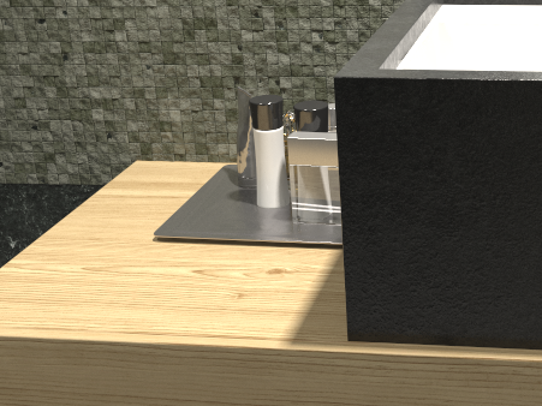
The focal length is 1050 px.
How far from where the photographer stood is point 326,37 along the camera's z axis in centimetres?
177

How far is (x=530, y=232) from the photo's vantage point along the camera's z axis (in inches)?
45.0

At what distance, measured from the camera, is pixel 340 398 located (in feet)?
4.14

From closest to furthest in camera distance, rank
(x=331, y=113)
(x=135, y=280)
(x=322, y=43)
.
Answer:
1. (x=135, y=280)
2. (x=331, y=113)
3. (x=322, y=43)

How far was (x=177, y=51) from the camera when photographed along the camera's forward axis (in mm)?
1858

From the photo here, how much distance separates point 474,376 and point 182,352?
0.35 m

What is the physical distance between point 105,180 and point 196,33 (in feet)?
1.11

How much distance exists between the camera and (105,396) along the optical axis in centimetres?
135

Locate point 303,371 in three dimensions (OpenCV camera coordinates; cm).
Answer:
(4, 20, 126)

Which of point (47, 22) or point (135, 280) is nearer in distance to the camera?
point (135, 280)

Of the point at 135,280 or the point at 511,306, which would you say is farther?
the point at 135,280

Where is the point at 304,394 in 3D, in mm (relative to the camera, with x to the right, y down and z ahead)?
(42, 226, 1274)

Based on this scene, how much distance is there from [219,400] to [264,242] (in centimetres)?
31

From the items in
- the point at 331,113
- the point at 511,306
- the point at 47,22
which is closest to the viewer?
the point at 511,306

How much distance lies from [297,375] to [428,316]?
0.56ft

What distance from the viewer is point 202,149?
1.91m

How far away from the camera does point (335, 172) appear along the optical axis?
66.5 ft

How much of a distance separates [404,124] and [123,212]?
69cm

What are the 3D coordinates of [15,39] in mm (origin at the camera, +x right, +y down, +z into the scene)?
(-440, -290, 1940)

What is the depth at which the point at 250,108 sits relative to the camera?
1636 millimetres

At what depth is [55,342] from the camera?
1344 millimetres

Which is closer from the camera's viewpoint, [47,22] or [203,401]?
[203,401]

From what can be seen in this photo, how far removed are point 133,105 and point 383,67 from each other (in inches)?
31.8
